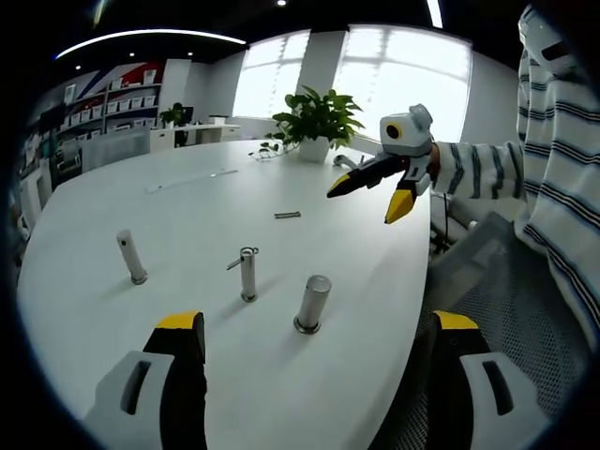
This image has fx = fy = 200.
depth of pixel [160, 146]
Somewhere near 1.903 m.

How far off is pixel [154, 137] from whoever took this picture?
About 1.768 m from the camera.

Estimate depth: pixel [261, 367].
About 0.134 m from the camera.

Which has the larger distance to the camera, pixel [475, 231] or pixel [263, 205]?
That would be pixel [263, 205].

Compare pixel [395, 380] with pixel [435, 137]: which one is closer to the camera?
Going with pixel [395, 380].

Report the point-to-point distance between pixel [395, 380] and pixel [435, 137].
I'd say 2.479 m.

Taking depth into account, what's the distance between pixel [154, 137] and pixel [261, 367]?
About 2.947 m.

